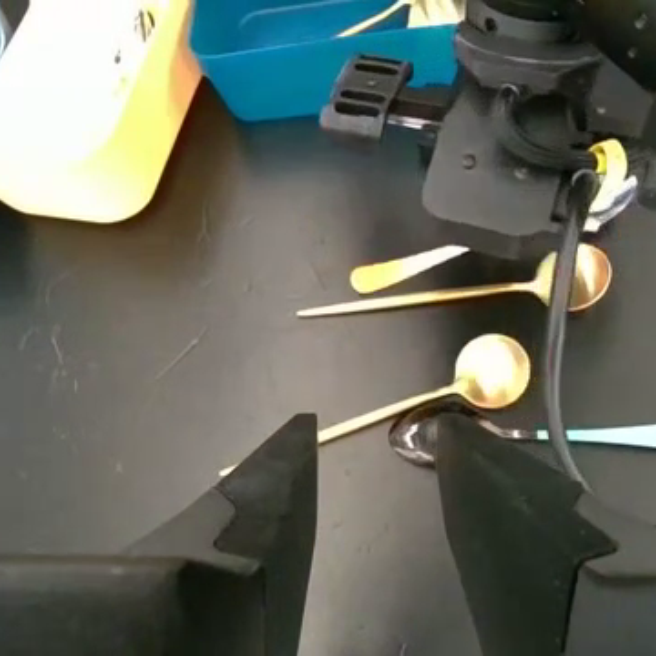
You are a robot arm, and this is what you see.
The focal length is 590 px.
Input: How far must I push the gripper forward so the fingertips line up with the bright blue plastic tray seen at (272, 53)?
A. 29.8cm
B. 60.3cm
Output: A.
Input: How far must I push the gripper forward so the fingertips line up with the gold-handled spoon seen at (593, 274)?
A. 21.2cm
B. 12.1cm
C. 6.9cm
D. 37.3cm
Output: A.
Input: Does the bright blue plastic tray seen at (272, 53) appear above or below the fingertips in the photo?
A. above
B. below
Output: A.
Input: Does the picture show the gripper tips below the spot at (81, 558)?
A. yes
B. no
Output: B.
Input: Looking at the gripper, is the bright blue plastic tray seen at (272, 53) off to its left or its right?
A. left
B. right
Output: A.
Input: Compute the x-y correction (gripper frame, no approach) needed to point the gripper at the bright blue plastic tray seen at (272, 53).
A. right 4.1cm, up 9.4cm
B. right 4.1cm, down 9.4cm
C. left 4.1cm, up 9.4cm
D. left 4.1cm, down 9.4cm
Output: C.
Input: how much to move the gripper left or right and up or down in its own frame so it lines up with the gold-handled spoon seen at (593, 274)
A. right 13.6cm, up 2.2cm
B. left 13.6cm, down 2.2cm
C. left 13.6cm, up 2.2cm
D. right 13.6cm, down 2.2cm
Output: D.
